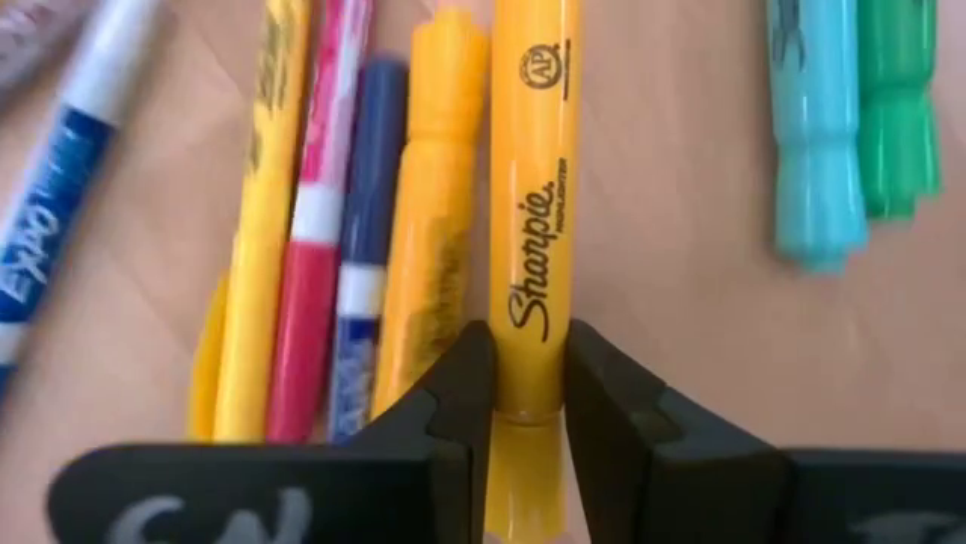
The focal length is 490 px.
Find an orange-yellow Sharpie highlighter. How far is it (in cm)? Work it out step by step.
Position in the image: (532, 180)
Edges: (490, 271), (570, 272)
Apparent span = √((570 - 490)² + (272 - 271)²) = 80 px
Real span ≈ 1.6 cm
Depth = focal length · real span / apparent span = 490 · 1.6 / 80 = 9.8 cm
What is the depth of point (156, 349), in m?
0.12
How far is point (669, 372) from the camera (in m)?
0.13
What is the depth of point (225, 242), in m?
0.12
